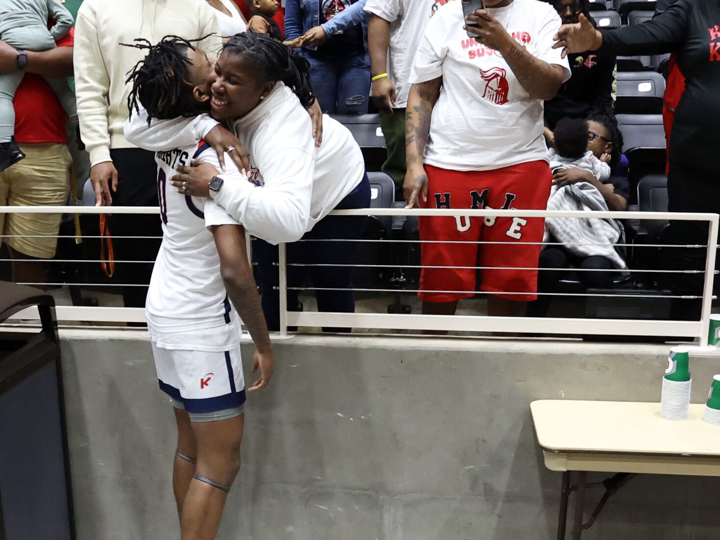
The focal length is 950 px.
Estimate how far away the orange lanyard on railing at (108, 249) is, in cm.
398.2
